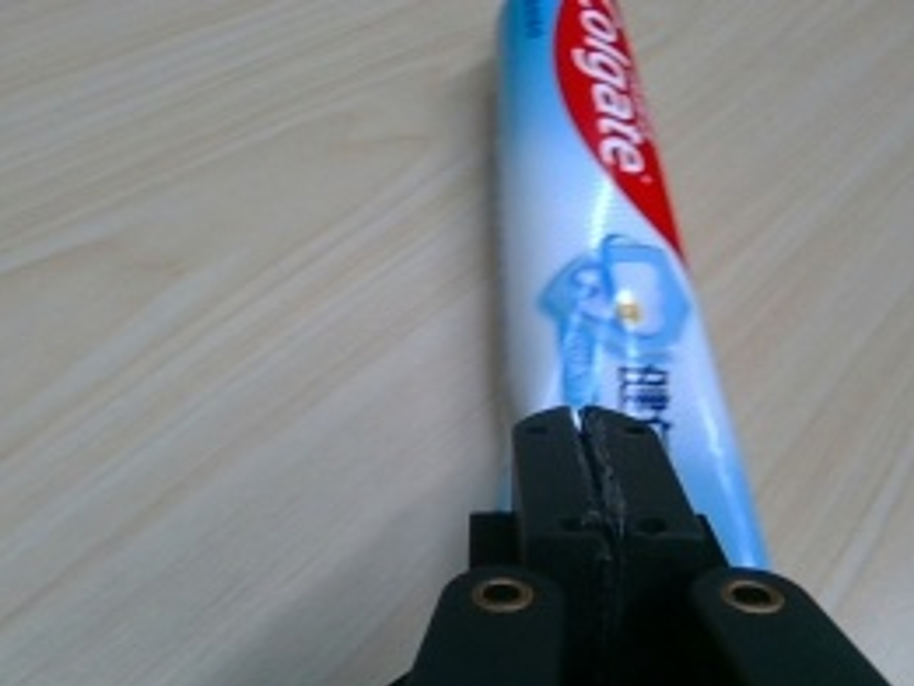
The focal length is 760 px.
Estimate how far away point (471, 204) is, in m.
0.21
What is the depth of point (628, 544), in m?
0.08
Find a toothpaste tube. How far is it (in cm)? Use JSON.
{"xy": [607, 341], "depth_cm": 15.3}
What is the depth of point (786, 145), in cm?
24.4
